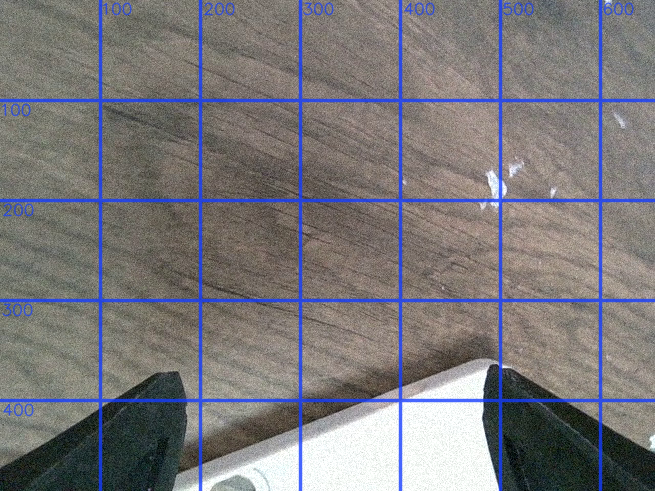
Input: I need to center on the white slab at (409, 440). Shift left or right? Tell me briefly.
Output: Should be right.
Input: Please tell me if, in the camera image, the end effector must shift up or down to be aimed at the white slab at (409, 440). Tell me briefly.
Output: The gripper should go down.
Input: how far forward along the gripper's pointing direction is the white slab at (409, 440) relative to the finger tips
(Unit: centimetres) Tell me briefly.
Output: 4.0 cm more.
